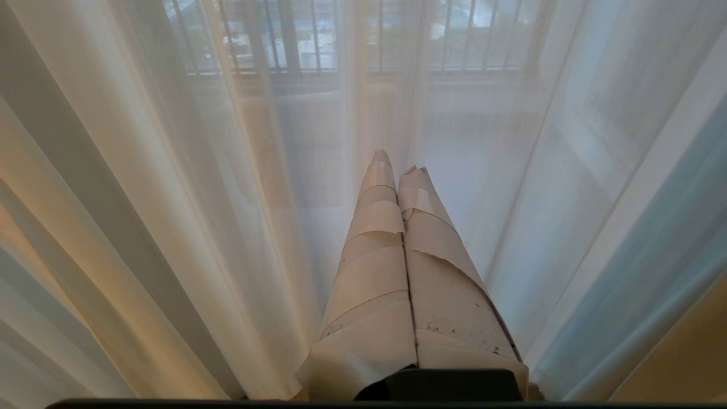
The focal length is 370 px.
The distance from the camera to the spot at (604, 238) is 699mm.
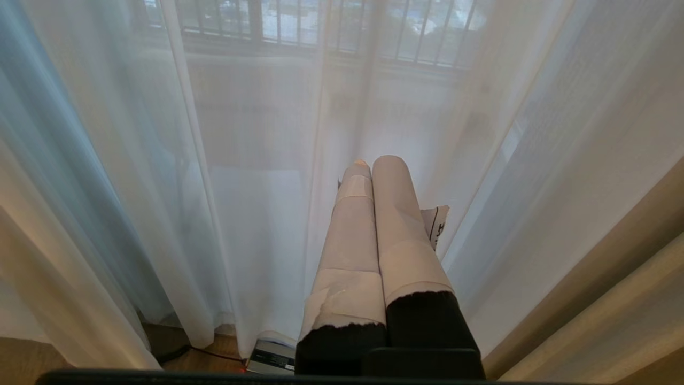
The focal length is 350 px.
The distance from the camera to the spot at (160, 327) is 1082mm.
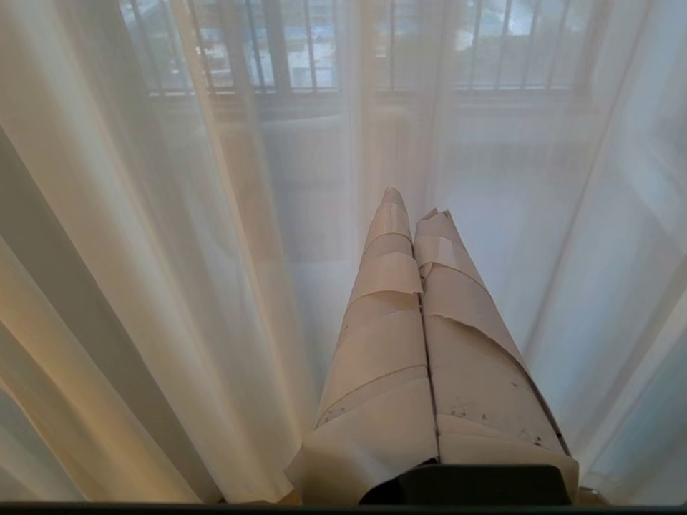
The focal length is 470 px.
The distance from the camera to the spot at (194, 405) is 931mm.
